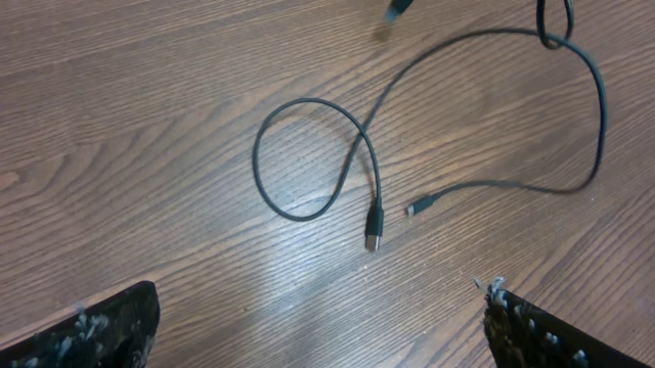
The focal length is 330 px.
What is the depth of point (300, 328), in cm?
28.7
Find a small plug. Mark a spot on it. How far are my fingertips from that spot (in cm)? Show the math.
Where the fingertips would meet: at (325, 302), depth ≈ 9.5 cm
Small plug: at (376, 213), depth ≈ 32.4 cm
Forward = object depth - fingertip depth = 32.4 - 9.5 = 22.9 cm
Right of the fingertips ≈ 4.7 cm
Down from the fingertips ≈ -0.6 cm
Distance = √(forward² + right² + down²) = √(22.9² + 4.7² + (-0.6)²) = 23.4 cm
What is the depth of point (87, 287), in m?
0.26
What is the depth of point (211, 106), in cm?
32.3
